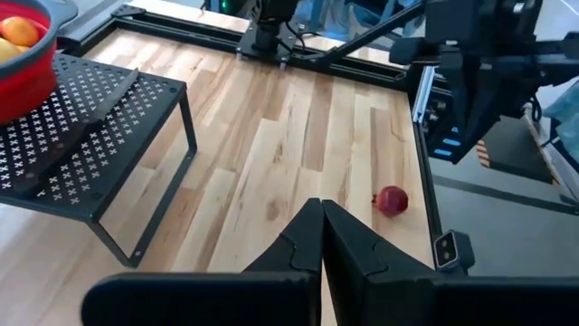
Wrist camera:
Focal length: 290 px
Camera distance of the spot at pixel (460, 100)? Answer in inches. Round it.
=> 11
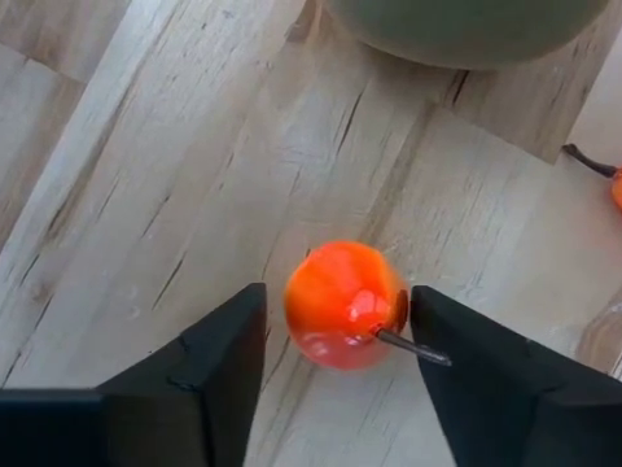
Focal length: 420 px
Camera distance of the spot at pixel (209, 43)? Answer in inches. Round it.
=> 5
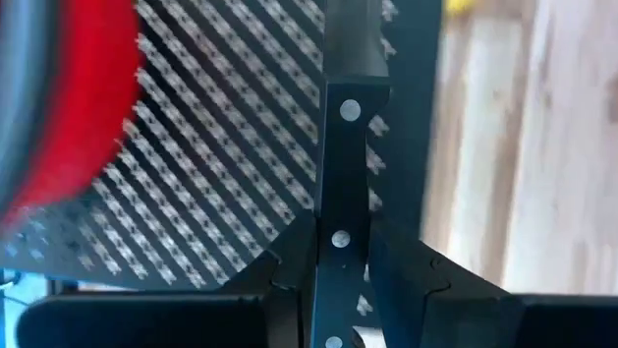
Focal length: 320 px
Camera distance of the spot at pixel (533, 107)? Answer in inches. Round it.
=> 9
